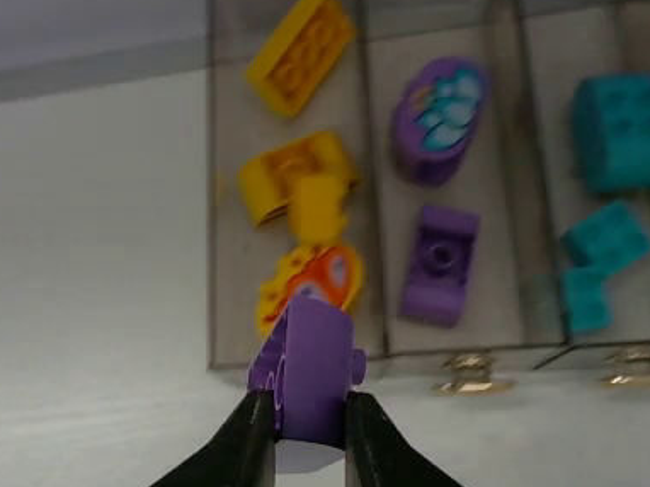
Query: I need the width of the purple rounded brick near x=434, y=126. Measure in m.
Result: 0.042 meters
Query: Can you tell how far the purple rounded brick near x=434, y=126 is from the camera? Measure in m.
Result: 0.349 meters
